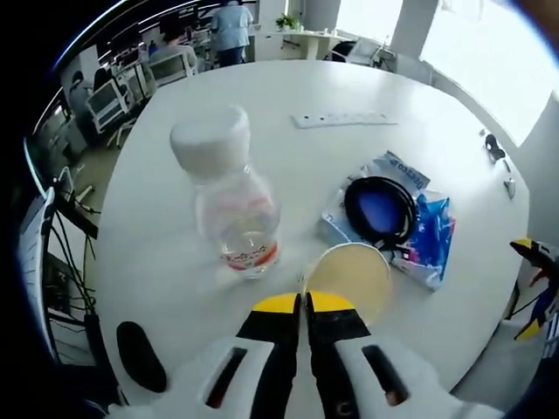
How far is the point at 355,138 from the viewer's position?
341 millimetres

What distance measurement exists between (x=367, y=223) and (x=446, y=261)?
0.516 feet

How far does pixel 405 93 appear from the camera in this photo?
0.580 metres

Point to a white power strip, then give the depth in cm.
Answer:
[343,119], 37.4 cm

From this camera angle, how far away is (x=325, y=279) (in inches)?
4.39

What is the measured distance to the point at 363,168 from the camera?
0.282 m

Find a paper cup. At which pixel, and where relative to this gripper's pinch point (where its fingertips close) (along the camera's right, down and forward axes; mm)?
(348, 275), offset (36, -10, -10)

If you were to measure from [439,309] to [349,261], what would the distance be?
8.66 inches

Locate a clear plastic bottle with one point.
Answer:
[229,190]

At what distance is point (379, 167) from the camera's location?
28.8 cm

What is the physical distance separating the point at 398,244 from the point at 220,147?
23.2 cm

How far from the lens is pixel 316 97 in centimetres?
42.1

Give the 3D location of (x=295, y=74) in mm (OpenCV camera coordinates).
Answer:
(-7, -486, 510)

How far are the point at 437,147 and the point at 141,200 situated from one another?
0.697m

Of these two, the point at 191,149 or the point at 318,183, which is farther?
the point at 318,183

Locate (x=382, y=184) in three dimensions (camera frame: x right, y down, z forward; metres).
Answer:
(0.127, -0.045, 0.257)

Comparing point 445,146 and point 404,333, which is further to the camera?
point 445,146

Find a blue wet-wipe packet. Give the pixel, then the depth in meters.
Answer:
[425,234], 0.221 meters

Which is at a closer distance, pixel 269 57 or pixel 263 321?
pixel 263 321

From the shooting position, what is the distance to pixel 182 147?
1.99 inches

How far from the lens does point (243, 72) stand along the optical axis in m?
0.518
